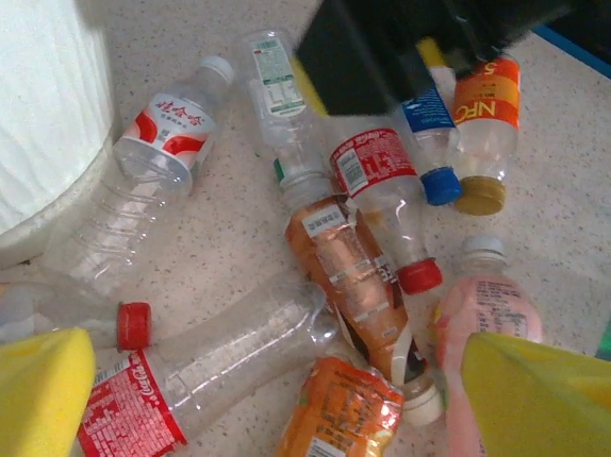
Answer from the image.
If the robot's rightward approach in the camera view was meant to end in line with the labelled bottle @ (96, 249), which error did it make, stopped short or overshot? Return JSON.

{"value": "overshot"}

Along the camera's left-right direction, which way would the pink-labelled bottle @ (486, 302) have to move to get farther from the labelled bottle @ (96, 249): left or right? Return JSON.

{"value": "right"}

